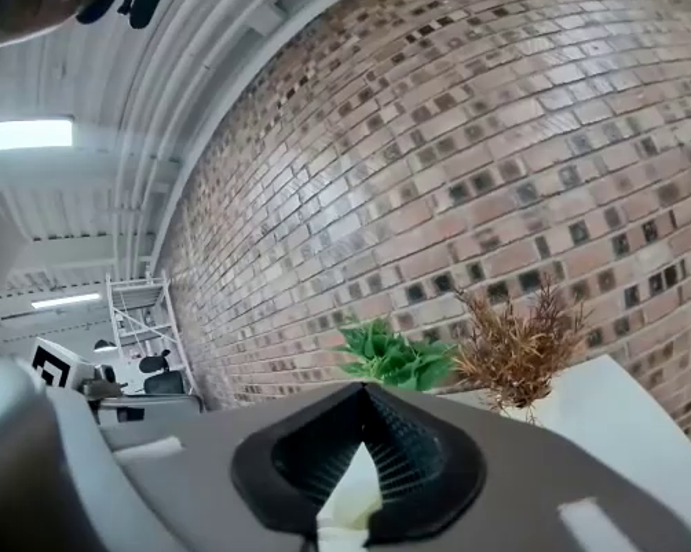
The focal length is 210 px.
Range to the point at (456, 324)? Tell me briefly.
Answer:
Maybe 445 mm.
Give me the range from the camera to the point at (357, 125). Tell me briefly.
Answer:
Maybe 542 mm.
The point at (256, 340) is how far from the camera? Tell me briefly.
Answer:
It's 922 mm away.
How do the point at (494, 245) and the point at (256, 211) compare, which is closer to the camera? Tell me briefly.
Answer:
That would be the point at (494, 245).
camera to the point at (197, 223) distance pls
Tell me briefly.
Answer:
About 1229 mm.
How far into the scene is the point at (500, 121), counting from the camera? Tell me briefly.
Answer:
I'd estimate 337 mm.
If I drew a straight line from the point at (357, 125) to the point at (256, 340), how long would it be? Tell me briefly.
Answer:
Roughly 943 mm.
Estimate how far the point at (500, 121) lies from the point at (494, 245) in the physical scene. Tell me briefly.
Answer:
I'd say 295 mm.
